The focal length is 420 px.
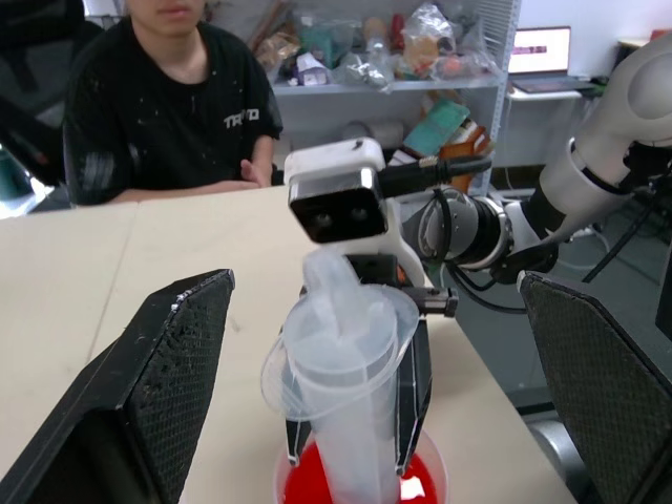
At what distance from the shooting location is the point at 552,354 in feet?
0.292

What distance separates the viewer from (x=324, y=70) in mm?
1414

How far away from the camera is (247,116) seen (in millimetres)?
947

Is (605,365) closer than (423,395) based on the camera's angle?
Yes

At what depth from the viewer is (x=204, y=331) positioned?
0.083 meters

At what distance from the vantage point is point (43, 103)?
0.896 meters

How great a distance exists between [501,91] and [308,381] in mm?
1613

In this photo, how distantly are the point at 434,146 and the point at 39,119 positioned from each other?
1.164 metres

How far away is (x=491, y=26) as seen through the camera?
1.449m

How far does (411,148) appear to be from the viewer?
59.79 inches

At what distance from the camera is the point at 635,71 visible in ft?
0.817

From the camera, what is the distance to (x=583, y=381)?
0.077 meters

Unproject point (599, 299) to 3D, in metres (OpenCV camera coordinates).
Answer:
(0.050, 0.008, 0.078)

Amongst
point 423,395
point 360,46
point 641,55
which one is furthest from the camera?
point 360,46

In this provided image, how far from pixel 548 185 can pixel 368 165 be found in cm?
20.3

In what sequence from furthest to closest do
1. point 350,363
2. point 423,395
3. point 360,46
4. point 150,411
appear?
point 360,46
point 423,395
point 350,363
point 150,411

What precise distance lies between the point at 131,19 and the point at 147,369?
965 mm

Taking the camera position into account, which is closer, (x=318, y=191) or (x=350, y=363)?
(x=350, y=363)

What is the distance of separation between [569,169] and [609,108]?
49 mm

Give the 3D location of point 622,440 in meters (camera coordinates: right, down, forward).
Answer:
(0.047, 0.030, 0.067)

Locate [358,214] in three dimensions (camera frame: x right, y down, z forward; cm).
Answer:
(1.1, -1.9, 19.1)

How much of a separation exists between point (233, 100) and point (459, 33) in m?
0.964

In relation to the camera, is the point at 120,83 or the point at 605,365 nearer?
the point at 605,365
